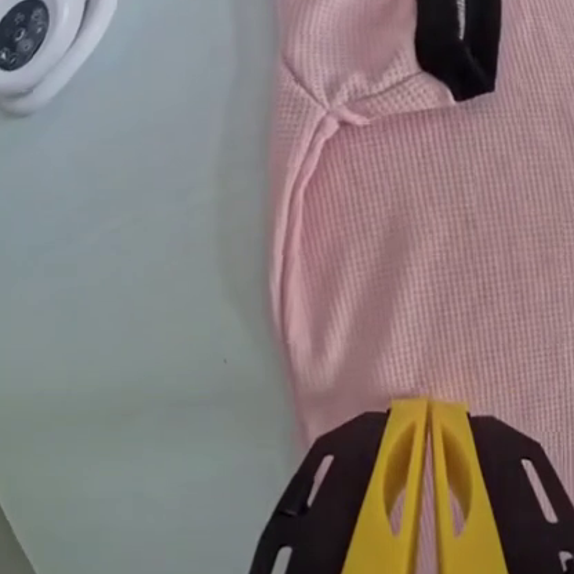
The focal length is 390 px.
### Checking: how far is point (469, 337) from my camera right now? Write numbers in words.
Seventeen centimetres

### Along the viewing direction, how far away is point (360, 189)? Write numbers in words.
Nineteen centimetres

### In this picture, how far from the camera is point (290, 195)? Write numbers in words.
Nineteen centimetres

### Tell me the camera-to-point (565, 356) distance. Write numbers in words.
Sixteen centimetres

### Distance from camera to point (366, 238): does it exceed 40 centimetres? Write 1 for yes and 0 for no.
0

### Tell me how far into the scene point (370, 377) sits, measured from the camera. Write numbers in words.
Nineteen centimetres

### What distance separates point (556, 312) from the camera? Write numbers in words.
Sixteen centimetres

